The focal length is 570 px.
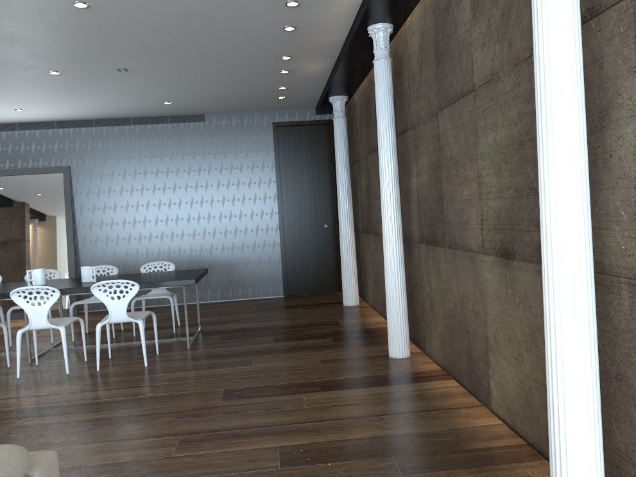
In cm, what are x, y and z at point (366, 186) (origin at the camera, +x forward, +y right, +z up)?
(742, 64, 68)

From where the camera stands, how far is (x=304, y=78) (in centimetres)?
709

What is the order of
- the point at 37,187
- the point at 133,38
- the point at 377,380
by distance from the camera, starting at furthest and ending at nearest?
the point at 37,187
the point at 133,38
the point at 377,380

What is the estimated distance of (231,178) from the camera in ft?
29.8

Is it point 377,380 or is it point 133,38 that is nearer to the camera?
point 377,380

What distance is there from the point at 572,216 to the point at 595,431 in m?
0.78

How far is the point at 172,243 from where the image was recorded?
9.05m

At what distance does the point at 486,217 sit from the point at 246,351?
3.06 meters

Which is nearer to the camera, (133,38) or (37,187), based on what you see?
(133,38)

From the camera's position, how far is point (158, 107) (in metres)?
8.29

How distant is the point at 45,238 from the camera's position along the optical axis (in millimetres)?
8765

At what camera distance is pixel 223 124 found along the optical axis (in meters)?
9.04

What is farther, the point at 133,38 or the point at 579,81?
the point at 133,38

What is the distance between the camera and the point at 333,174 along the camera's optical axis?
9220mm

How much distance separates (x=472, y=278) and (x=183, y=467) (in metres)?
2.10

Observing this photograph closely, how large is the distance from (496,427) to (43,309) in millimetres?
4001

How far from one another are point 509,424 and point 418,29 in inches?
121

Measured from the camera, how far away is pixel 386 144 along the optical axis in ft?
16.2

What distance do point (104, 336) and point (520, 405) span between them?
5234mm

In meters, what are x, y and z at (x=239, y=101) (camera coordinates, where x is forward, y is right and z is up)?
(8.20, -1.14, 1.98)

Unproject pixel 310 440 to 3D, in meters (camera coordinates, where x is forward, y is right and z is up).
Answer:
(3.31, -0.04, -1.18)

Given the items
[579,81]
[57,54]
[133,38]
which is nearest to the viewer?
[579,81]

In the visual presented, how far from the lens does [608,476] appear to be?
7.60ft
